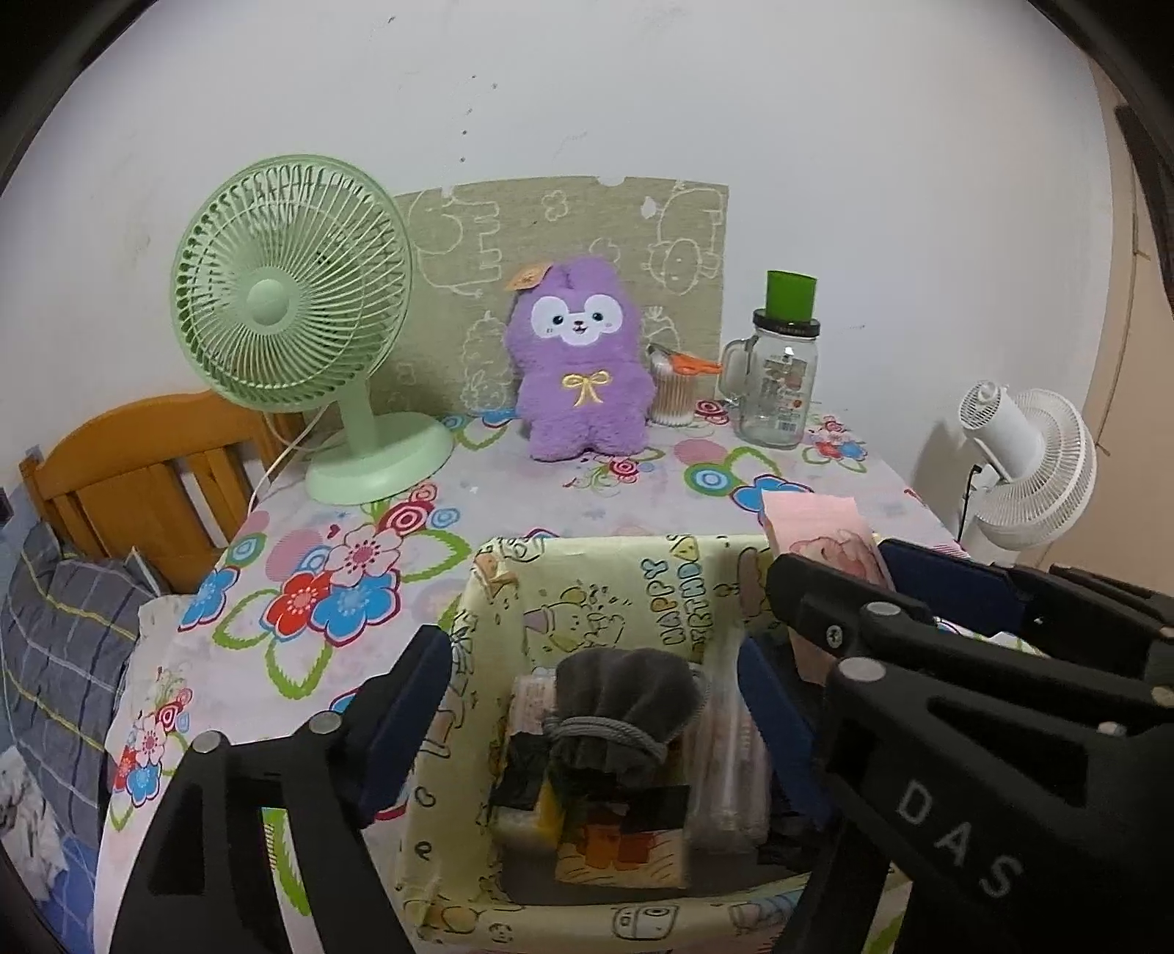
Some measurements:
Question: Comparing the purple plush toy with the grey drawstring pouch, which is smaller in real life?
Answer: grey drawstring pouch

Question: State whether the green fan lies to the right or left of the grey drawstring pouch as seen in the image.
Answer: left

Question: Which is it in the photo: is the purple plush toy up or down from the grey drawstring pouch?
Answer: up

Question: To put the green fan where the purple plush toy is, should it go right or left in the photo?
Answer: right

